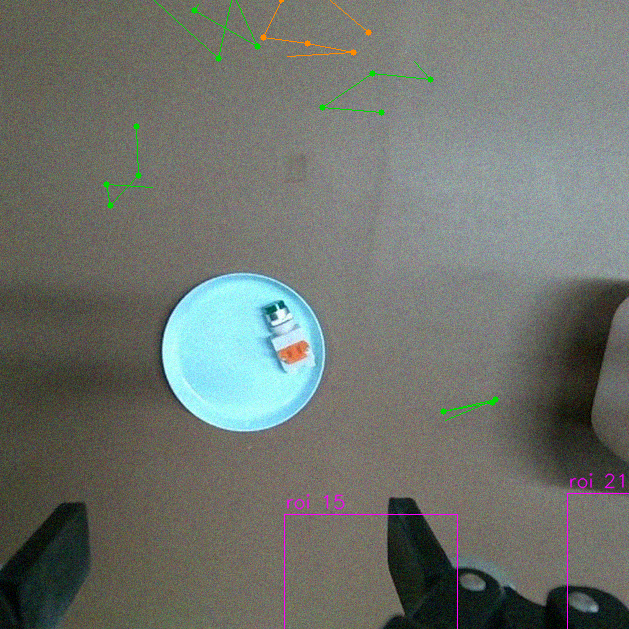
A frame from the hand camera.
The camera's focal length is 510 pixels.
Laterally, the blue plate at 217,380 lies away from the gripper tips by 5.6 cm to the left.
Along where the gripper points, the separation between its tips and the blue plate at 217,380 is 42.5 cm.
